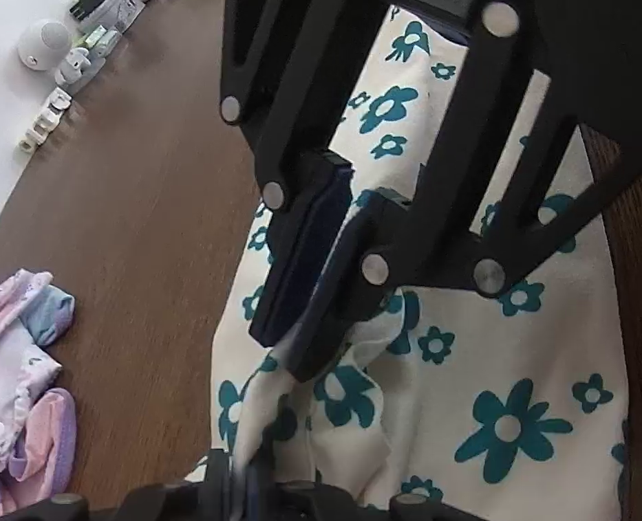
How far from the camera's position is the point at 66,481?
0.228 metres

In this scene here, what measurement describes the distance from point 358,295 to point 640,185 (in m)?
0.131

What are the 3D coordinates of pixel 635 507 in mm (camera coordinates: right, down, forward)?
(94, 64, 114)

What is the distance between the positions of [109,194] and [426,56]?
0.279 metres

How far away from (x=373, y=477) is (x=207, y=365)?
0.109 meters

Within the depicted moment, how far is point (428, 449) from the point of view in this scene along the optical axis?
0.495 ft

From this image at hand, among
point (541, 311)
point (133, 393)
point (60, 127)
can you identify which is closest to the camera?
point (541, 311)

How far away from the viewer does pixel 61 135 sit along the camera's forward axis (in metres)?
0.602

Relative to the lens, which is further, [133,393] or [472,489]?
[133,393]

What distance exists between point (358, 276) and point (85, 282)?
0.277 meters

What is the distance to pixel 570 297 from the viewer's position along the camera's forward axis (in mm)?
152

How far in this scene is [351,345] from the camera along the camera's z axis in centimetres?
16.7

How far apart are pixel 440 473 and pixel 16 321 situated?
0.306 m

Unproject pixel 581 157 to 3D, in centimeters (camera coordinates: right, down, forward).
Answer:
(10.4, -4.4, 18.3)

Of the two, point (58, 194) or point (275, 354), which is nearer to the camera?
point (275, 354)

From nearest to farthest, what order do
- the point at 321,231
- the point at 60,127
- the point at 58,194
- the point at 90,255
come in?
1. the point at 321,231
2. the point at 90,255
3. the point at 58,194
4. the point at 60,127

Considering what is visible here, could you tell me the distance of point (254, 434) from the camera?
138 millimetres

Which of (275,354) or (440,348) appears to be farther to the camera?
(440,348)

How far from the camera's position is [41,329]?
315 mm

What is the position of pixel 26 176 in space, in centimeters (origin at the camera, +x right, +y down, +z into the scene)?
(-38.3, -12.5, 59.5)

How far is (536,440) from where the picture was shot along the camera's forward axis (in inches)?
5.42

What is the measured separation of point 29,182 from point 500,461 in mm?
625

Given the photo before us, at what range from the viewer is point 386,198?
11.6 cm
